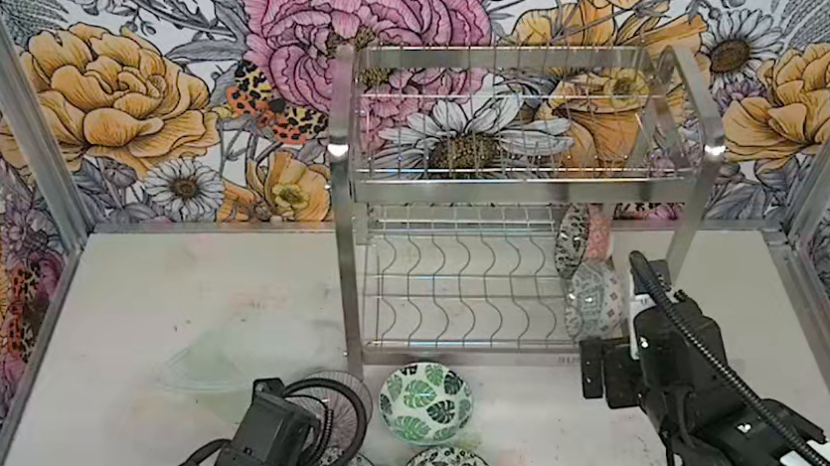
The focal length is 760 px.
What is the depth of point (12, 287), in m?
1.07
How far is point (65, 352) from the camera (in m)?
1.07
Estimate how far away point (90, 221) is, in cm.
124.7
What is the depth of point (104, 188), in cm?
120.2
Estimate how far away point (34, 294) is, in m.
1.13
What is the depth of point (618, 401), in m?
0.76
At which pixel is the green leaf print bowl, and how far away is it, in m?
(419, 403), 1.006 m
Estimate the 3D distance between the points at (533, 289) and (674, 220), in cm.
34.7
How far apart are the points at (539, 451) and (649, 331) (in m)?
0.40
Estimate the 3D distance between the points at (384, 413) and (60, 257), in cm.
62.7
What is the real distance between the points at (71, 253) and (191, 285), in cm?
25.0
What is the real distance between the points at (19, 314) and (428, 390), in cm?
59.9
